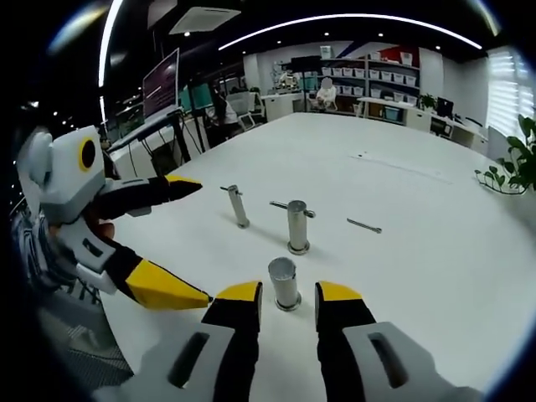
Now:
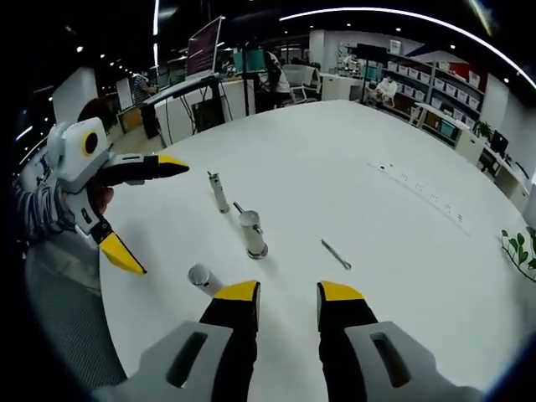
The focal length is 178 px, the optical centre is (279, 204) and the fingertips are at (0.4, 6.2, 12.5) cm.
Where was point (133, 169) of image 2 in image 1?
[138, 193]
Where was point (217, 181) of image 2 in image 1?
[237, 193]
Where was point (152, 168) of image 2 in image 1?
[161, 190]
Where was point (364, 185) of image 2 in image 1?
[354, 172]
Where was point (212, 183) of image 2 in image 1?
[231, 196]
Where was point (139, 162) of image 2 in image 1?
[144, 183]
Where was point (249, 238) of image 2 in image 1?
[295, 232]
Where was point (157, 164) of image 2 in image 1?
[166, 184]
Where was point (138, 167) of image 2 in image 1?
[144, 189]
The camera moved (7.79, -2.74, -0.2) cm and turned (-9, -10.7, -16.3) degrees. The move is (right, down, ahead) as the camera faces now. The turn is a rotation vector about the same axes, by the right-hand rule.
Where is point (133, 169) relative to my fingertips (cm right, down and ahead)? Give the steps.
Same point in image 1: (138, 193)
Lens distortion: too large to triangulate
Estimated depth ≈ 16.9 cm
Right of the camera ≈ -18.9 cm
Down from the camera ≈ -4.6 cm
Offset = (right, down, depth) − fingertips = (-18.9, -4.6, 16.9) − (0.4, 6.2, 12.5) = (-19.3, -10.8, 4.4) cm
Would the fingertips close on that exact spot? no
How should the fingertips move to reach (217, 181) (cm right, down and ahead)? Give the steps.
Same point in image 1: (237, 193)
Lens distortion: small
Without the rotation = (237, 193) rotated by (9, 10.7, 16.3) degrees = (279, 159)
Parallax in x = 279 − 217 = 62 px
Pixels from centre = 279 − 279 = 0 px
Depth = (focal length × move right − pixels from centre × move ahead) / parallax = (178 × 7.79 − 0 × (-0.2)) / 62 = (1386.62 − 0) / 62 = 1386.62 / 62 = 22.4 cm
Right of the camera ≈ -8.2 cm
Down from the camera ≈ -3.1 cm
Offset = (right, down, depth) − fingertips = (-8.2, -3.1, 22.4) − (0.4, 6.2, 12.5) = (-8.6, -9.3, 9.9) cm
Would the fingertips close on that exact spot? no
